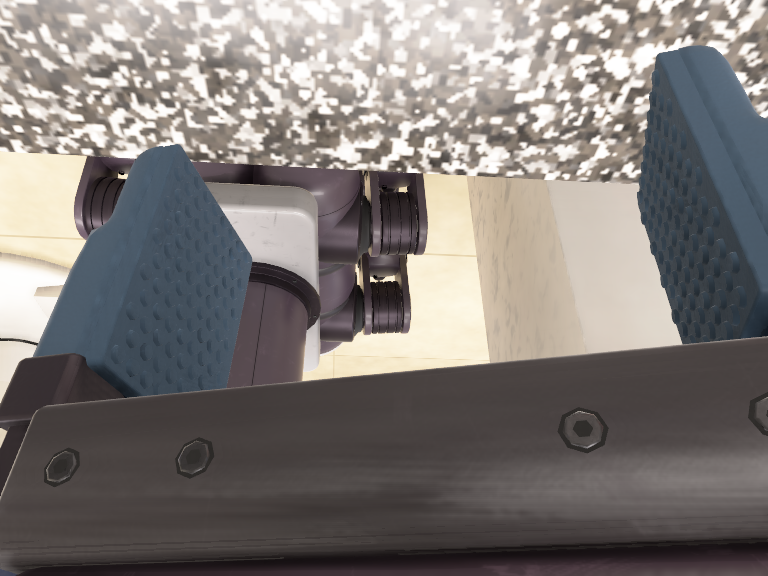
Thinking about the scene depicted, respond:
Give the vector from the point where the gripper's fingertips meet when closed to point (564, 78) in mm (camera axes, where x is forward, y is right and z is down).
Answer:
(134, 71, -67)

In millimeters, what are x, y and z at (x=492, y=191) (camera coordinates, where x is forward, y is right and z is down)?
(1039, 187, -166)

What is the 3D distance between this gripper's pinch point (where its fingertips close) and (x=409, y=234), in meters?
0.76

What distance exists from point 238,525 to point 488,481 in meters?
0.03

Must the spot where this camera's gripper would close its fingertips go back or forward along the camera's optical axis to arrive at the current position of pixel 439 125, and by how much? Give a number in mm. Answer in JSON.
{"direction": "forward", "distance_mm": 154}

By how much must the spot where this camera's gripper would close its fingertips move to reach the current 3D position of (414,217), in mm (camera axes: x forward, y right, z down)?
(749, 37, -78)

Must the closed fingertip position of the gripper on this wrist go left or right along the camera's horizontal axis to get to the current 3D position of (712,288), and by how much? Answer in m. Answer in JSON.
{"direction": "right", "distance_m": 0.042}

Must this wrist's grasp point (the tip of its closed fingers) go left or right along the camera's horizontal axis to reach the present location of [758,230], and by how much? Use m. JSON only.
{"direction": "right", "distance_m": 0.042}

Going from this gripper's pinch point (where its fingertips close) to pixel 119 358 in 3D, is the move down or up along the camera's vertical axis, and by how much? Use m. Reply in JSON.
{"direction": "down", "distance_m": 0.036}

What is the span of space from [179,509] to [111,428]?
1.6cm

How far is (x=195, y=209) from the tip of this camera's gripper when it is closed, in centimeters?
4.7

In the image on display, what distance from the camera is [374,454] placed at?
6.5 cm

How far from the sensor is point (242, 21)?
241mm

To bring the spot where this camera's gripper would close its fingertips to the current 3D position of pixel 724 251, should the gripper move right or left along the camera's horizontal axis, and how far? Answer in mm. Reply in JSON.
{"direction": "right", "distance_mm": 40}

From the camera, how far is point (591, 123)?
28.2cm

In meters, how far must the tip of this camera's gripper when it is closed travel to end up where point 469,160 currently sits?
0.18

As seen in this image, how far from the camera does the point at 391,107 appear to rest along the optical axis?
27.5 centimetres

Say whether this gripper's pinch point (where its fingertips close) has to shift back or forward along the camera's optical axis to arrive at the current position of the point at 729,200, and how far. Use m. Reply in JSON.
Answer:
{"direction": "back", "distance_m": 0.046}

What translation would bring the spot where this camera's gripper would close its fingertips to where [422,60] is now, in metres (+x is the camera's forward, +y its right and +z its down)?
(0.127, 0.009, -0.072)

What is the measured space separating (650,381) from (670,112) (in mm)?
58
